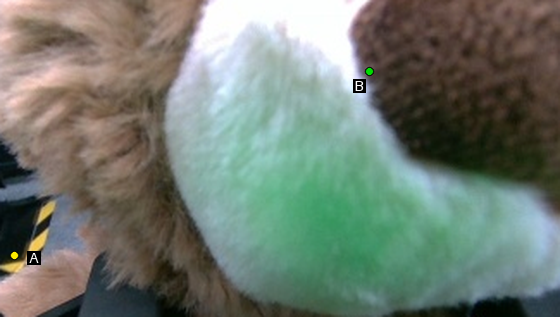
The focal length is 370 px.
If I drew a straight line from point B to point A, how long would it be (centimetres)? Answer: Around 150.0 cm
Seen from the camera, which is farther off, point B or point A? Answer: Point A
